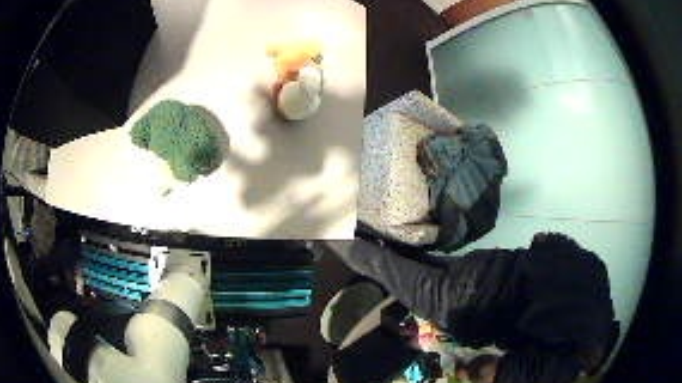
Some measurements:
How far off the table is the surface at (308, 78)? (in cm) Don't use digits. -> ten centimetres
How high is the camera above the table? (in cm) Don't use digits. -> thirty-five centimetres
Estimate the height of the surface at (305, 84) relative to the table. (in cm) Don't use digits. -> nine centimetres
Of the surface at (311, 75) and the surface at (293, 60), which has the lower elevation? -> the surface at (293, 60)
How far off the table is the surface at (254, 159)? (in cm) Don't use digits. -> zero centimetres
